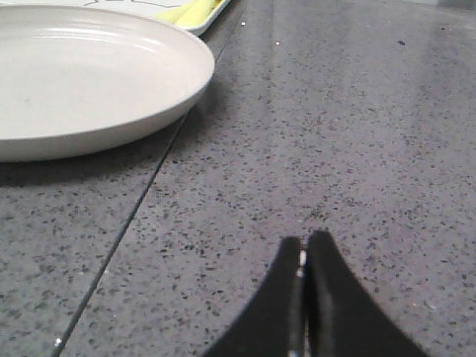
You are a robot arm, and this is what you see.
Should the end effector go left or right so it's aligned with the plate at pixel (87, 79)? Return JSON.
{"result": "left"}

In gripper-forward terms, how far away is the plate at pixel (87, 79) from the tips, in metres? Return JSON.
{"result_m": 0.219}

